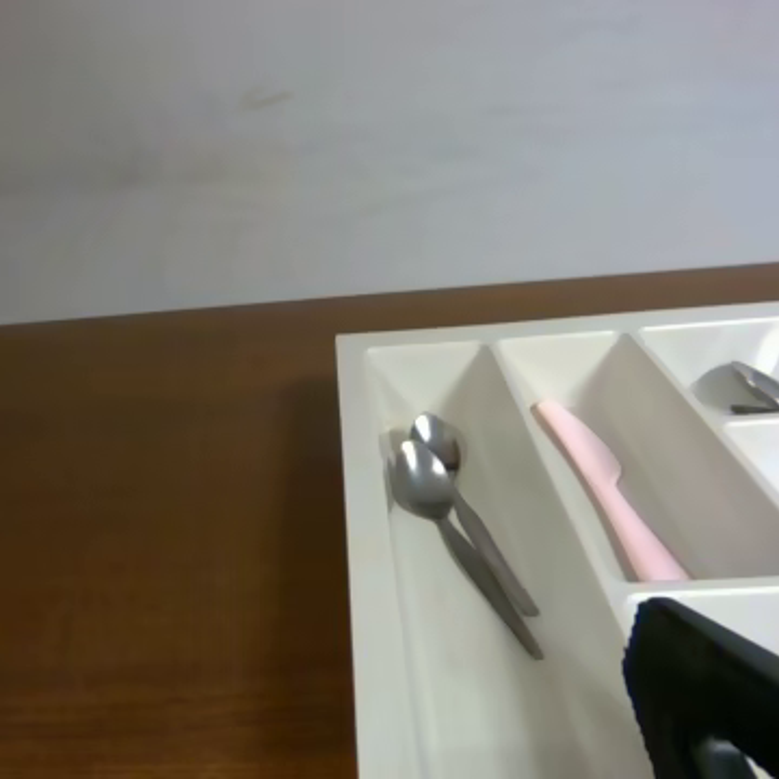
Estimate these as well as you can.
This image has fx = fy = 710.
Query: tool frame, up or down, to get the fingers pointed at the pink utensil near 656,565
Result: down
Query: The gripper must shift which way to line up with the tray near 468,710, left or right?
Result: right
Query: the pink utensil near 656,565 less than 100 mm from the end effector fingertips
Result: nope
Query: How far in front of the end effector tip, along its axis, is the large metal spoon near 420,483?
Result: 23.5 cm
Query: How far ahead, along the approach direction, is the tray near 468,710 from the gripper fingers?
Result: 11.5 cm
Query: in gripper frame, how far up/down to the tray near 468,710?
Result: down by 15.5 cm
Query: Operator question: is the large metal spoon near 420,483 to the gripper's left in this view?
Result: nope
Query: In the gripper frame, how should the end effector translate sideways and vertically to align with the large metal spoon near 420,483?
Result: right by 6.2 cm / down by 13.1 cm
